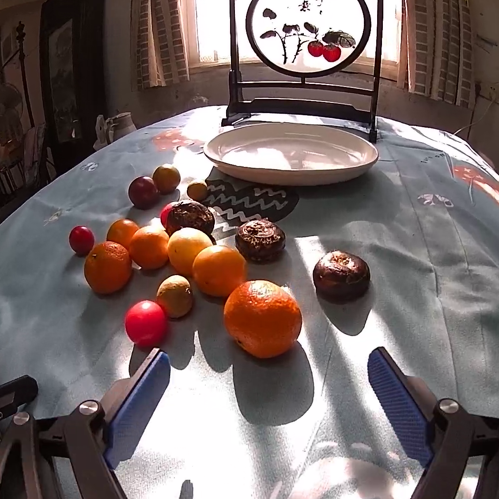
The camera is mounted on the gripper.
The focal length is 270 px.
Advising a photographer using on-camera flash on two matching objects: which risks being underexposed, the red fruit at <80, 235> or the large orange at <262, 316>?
the red fruit
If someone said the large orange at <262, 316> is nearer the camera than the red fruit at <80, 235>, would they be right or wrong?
right
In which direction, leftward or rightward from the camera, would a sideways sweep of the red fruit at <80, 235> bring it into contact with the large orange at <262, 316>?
rightward
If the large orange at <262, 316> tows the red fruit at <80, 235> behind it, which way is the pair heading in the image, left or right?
right
